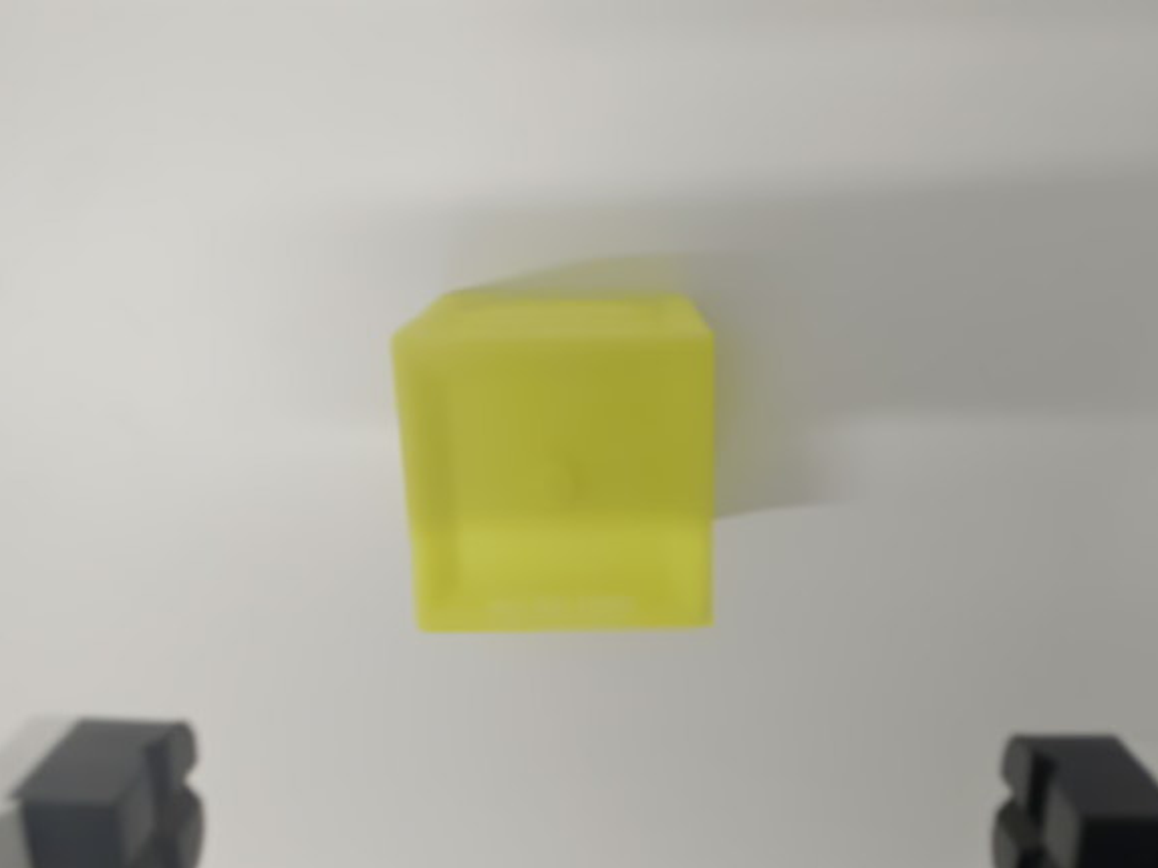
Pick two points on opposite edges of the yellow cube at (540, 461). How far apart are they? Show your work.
Real span ≈ 5.3 cm
Endpoints: (405, 461), (711, 461)
Span in the image = 711 − 405 = 306 px
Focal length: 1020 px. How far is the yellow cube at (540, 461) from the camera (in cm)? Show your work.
Depth = focal length × real span / span in the image = 1020 × 5.3 / 306 = 17.7 cm
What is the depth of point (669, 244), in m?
0.216
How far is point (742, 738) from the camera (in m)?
0.248
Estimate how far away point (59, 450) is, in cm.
22.9
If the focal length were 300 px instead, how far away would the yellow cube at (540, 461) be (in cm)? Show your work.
Depth = focal length × real span / span in the image = 300 × 5.3 / 306 = 5.2 cm
